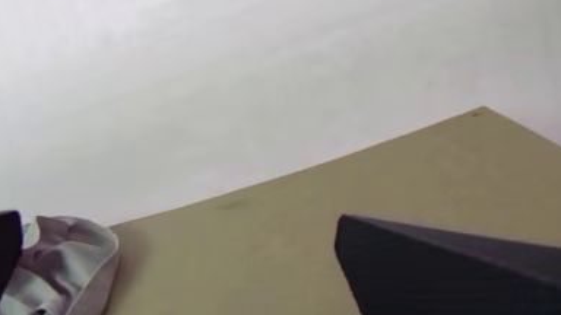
Compare the depth of the spot at pixel [193, 64] and the t-shirt located at [59, 286]. Which is farther? Format: JSON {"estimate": "spot at pixel [193, 64]"}
Estimate how far from the lens the spot at pixel [206, 150] is. Report lengths in centimetres. Format: JSON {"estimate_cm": 59.2}
What's the camera's distance to the spot at pixel [265, 45]? Report lengths in centimetres. Format: JSON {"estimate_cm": 56.7}
Let me know whether the spot at pixel [265, 184] is farther from the camera than 20 cm. Format: JSON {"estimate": true}
From this vantage point, how far off is the spot at pixel [29, 120]? Report lengths in centimetres. Format: JSON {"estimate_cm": 56.3}
Say how far the spot at pixel [265, 45] is from the spot at pixel [238, 2]. Report lengths in centimetres. Format: JSON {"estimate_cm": 5.9}
how far the spot at pixel [193, 64] from the t-shirt located at [59, 286]
Report lengths in centimetres. Format: JSON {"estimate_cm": 28.8}
What's the camera depth reading for the spot at pixel [238, 2]? Report lengths in centimetres. Format: JSON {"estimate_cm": 55.1}
